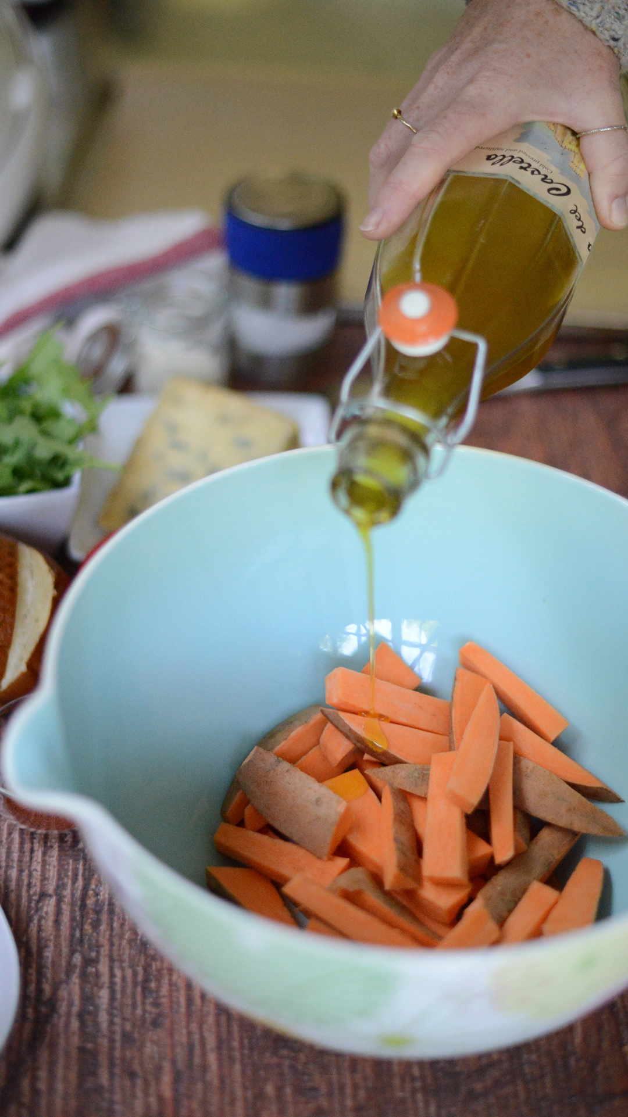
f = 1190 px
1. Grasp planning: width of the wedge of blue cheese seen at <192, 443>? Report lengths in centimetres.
6.0 cm, roughly.
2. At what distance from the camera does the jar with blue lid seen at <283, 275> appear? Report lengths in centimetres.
Estimated at 78.5 cm.
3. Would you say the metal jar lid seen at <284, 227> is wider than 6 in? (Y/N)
N.
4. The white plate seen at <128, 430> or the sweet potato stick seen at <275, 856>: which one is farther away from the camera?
The white plate is more distant.
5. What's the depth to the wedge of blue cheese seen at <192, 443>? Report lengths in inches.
The camera is 29.9 in from the wedge of blue cheese seen at <192, 443>.
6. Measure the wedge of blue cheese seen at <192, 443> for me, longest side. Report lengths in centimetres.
Looks like 12.9 cm.
